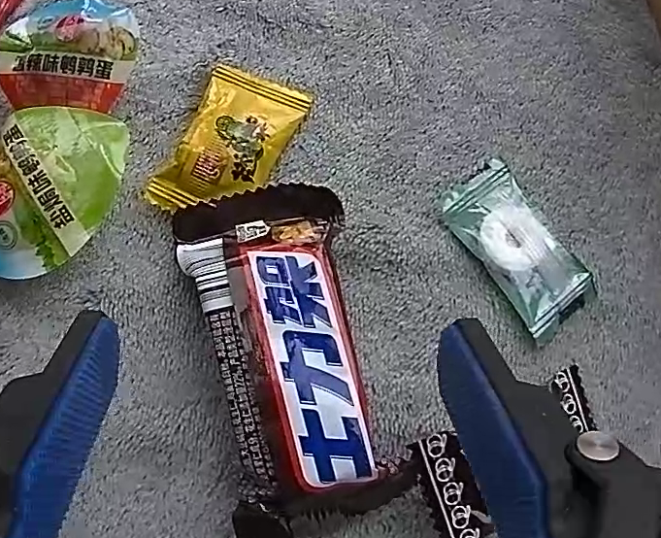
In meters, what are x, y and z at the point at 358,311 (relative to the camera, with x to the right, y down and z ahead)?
(0.007, 0.010, 0.146)

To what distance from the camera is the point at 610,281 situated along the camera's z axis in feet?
0.50

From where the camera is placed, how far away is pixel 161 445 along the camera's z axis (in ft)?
0.43

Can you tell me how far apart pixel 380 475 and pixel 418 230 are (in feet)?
0.21

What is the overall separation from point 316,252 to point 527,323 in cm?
5.7

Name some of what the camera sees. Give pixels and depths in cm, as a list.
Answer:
- chocolate bar (299, 365): 12.2 cm

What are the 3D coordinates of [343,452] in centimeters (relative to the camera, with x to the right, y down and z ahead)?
(0.3, 3.7, 11.7)

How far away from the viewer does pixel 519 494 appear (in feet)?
0.26

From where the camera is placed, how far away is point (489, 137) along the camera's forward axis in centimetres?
16.3

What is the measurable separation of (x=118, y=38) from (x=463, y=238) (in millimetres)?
106

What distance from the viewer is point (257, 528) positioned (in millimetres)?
121

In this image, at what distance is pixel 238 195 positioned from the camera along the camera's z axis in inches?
5.64

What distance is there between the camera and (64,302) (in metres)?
0.14

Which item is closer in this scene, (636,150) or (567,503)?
(567,503)

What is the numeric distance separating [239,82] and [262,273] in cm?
6.0

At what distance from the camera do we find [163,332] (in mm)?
140

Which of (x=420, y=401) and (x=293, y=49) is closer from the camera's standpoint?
(x=420, y=401)

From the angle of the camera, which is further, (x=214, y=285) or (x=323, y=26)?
(x=323, y=26)
